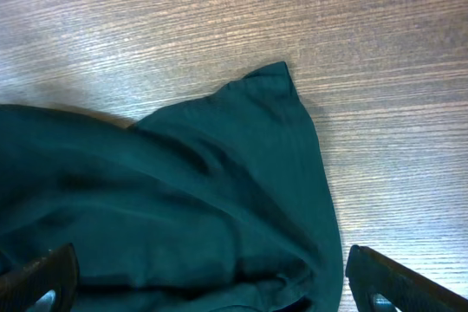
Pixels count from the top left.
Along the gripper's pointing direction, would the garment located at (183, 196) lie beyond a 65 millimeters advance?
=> Yes.
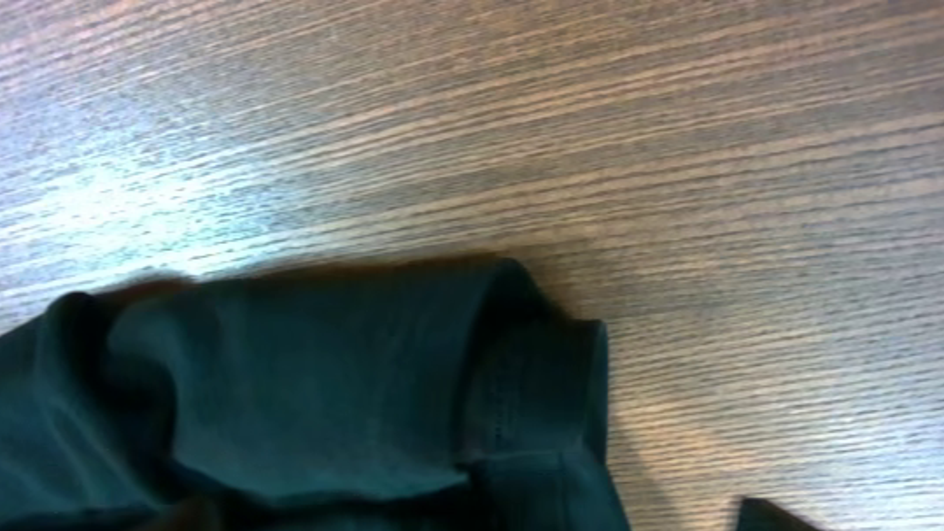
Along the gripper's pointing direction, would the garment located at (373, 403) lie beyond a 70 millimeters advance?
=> No.
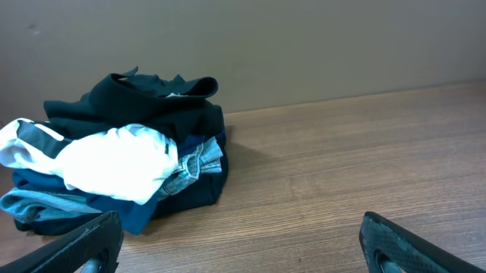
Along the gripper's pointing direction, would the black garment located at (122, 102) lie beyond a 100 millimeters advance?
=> Yes.
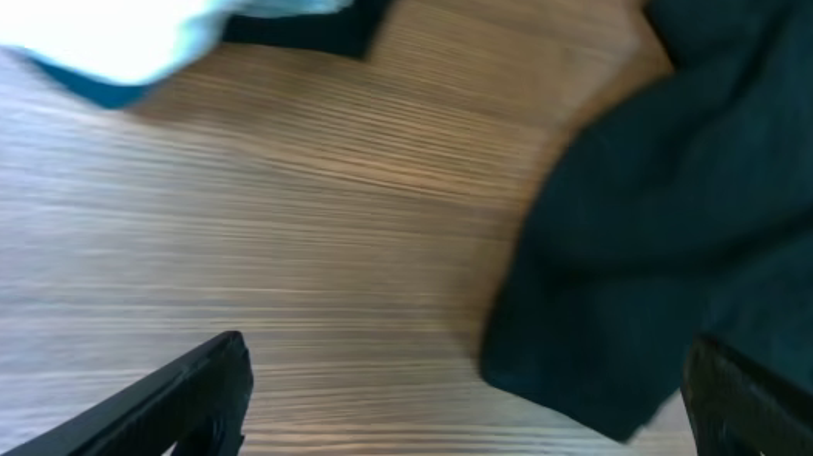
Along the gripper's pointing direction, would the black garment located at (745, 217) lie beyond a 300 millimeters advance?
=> No.
